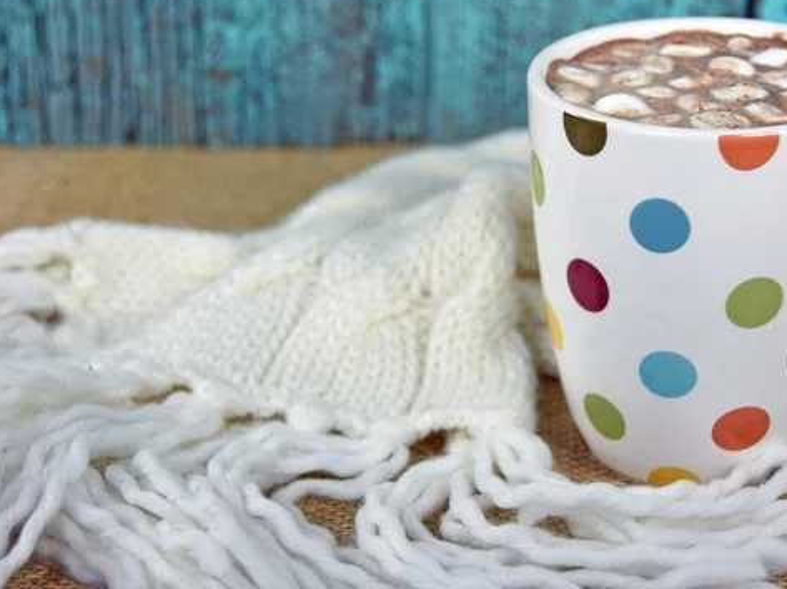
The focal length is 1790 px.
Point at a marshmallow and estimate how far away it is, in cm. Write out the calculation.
Pixel: (719, 120)
Edge pixels: (691, 120), (749, 122)
Apparent size = √((749 − 691)² + (122 − 120)²) = 58 px
Physical size ≈ 1.4 cm
Distance from the camera = focal length × physical size ÷ apparent size = 1790 × 1.4 ÷ 58 = 43.2 cm
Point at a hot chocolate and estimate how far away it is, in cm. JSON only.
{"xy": [709, 80], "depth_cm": 44.6}
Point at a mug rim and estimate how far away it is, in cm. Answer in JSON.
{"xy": [719, 27], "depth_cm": 47.8}
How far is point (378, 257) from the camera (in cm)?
51.5
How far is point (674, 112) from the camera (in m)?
0.425
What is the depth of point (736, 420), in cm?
43.5
